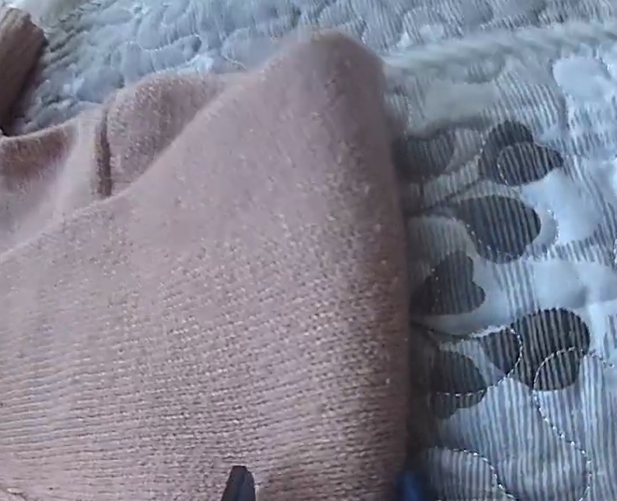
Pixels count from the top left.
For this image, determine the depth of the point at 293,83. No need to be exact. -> 14 centimetres.
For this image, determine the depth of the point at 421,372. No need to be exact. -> 13 centimetres.
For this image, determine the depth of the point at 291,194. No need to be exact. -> 14 centimetres.
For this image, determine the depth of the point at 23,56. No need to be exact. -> 32 centimetres.
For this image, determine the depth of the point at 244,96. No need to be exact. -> 15 centimetres.
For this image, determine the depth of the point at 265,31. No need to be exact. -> 22 centimetres.
